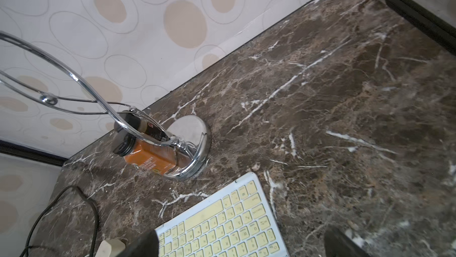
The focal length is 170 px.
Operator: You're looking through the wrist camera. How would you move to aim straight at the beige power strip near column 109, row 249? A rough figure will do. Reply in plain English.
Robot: Move 26 centimeters left and 24 centimeters down to align with the beige power strip near column 109, row 249.
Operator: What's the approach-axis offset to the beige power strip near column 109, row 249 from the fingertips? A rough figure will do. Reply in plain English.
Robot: Roughly 15 centimeters ahead of the tips.
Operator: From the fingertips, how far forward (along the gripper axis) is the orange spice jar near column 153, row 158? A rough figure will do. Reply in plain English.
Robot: 19 centimeters more.
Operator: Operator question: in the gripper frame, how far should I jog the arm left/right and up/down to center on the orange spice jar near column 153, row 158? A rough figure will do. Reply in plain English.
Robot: The sideways and vertical offset from the gripper's axis to the orange spice jar near column 153, row 158 is 16 centimeters left and 7 centimeters down.
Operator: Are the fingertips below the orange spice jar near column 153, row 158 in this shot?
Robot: Yes.
